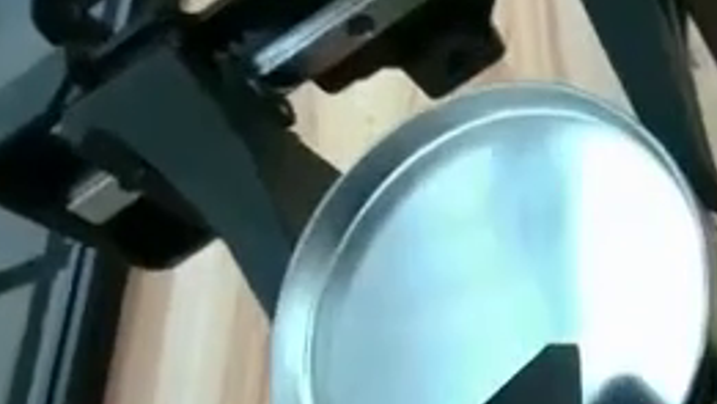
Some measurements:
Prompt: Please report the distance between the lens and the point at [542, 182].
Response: Roughly 12.5 centimetres from the viewpoint.

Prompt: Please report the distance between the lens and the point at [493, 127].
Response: Roughly 13.4 centimetres from the viewpoint.

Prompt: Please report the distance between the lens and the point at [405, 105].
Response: Roughly 41.3 centimetres from the viewpoint.

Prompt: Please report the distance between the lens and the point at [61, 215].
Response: Roughly 20.6 centimetres from the viewpoint.

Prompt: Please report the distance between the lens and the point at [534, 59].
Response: Roughly 37.7 centimetres from the viewpoint.

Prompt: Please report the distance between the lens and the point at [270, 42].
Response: Roughly 18.6 centimetres from the viewpoint.

